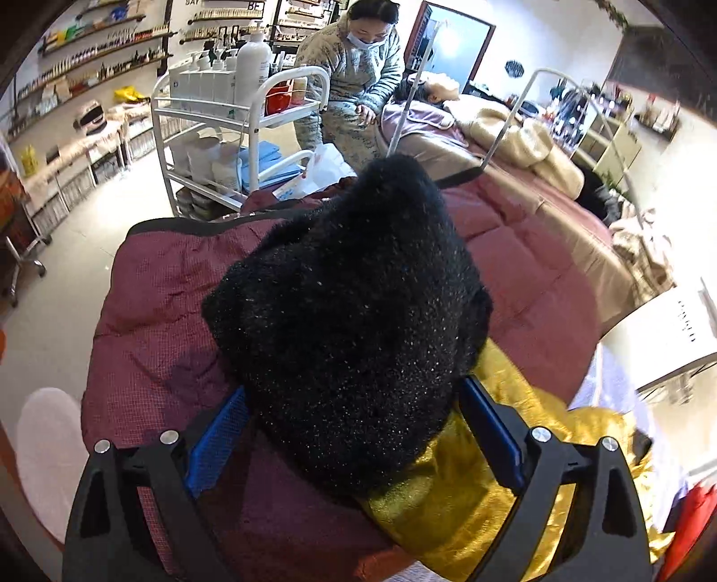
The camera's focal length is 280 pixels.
How far does the spot at (x=463, y=132) lie from the point of view of this shot?
=> around 827 millimeters
How far does the spot at (x=261, y=96) lie from the point of view of this shot?
=> around 466 millimeters
How far does the spot at (x=280, y=529) lie from the point of view of this shot?
=> around 92 millimeters
How far does the spot at (x=496, y=98) lie from the point of view of this shot?
=> around 3021 millimeters
How far does the spot at (x=533, y=100) lie from the point of view of this shot?
=> around 2832 millimeters
How far does the spot at (x=268, y=506) lie from the point of view of this shot?
=> around 98 millimeters
i need the depth for the spot at (x=477, y=235)
=> around 255 millimeters
I'd like to know the distance between the spot at (x=268, y=506) and the spot at (x=533, y=100).
=> around 5198 millimeters
